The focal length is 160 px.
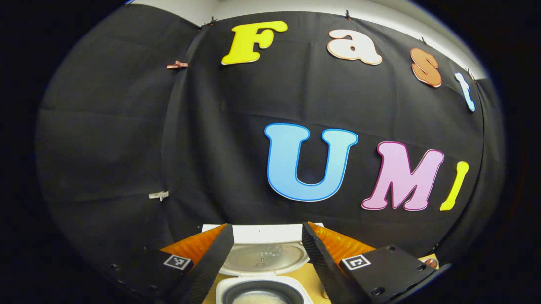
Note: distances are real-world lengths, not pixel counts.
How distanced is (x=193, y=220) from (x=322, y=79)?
929 millimetres

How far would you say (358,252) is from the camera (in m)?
0.075

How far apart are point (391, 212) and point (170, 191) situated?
39.24 inches

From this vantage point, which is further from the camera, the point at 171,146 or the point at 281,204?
the point at 171,146

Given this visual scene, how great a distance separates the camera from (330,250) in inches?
3.41

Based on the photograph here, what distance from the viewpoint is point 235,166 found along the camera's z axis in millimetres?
607

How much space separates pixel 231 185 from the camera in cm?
60.3

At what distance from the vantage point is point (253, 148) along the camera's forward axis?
599 millimetres

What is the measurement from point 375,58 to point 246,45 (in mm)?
586

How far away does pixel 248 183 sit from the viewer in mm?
598

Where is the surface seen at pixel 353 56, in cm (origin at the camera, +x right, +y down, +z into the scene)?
(34.3, -44.3, 46.8)

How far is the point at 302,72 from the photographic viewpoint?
0.537m

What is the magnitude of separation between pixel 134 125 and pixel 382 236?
1.167 m

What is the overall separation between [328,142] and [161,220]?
34.82 inches

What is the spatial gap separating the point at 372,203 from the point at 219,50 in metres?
1.040

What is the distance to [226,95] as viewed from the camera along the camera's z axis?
2.032 feet

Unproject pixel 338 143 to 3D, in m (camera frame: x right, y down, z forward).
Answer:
(0.236, -0.036, 0.516)

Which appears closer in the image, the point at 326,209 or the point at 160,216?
the point at 326,209

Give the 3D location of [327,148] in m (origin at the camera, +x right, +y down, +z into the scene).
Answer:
(0.199, -0.014, 0.529)

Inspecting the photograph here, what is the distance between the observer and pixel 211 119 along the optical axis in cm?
61.5
